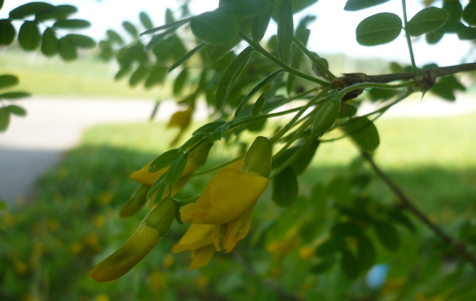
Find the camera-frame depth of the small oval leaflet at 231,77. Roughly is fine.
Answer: Around 0.10 m.
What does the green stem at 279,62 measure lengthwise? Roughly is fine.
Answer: Around 0.02 m.
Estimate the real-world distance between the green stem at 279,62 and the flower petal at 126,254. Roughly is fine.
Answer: Around 0.04 m.
